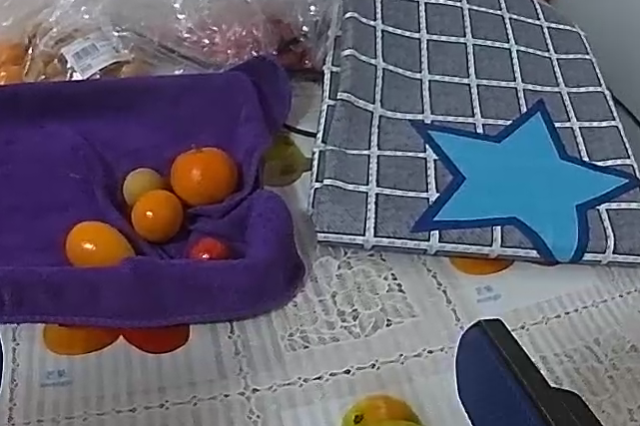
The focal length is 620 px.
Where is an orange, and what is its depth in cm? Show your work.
Pixel: (204, 176)
Endpoints: (169, 182), (237, 170)
Size in pixels = sqrt((237 - 169)^2 + (182 - 170)^2) = 69 px
Real size ≈ 4.3 cm
Distance = focal length * real size / size in pixels = 620 * 4.3 / 69 = 38.6 cm
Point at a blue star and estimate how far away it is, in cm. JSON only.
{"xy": [514, 176], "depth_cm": 38.5}
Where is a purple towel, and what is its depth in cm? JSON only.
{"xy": [26, 158], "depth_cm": 45.1}
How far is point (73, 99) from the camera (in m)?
0.480
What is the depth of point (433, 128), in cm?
43.1
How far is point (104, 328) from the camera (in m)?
0.329
